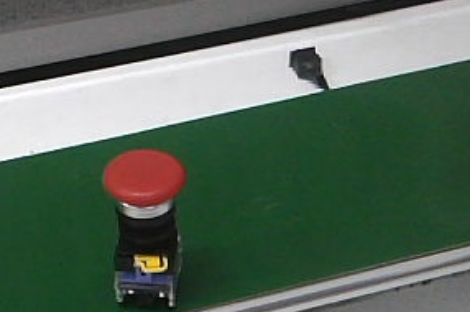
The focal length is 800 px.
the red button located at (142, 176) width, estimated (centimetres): 3.6
